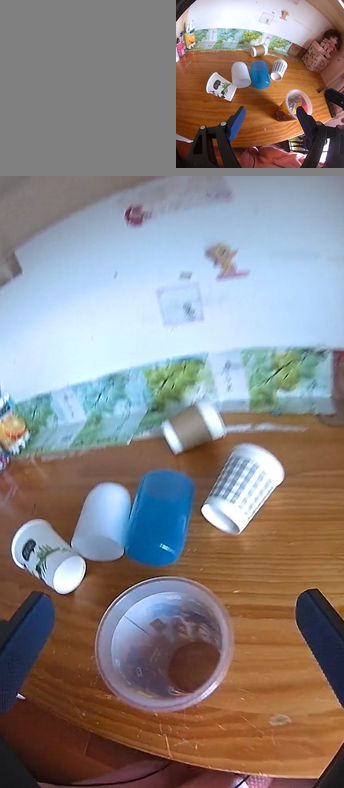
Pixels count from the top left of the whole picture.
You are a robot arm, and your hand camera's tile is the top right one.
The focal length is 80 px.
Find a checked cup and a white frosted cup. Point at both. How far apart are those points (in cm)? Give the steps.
Checked cup: pixel (278, 69), depth ≈ 32.7 cm
White frosted cup: pixel (241, 74), depth ≈ 24.5 cm
Difference in the image plane ≈ 13.5 cm
Depth difference = 32.7 − 24.5 = 8.2 cm
Total distance = √(difference in the image plane² + depth difference²) = √(13.5² + 8.2²) = 15.8 cm
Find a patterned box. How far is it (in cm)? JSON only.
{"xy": [315, 60], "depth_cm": 49.5}
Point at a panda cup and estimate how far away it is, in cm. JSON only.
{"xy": [221, 86], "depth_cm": 19.2}
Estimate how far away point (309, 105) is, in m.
0.209
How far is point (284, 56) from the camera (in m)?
0.525
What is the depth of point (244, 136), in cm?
19.3
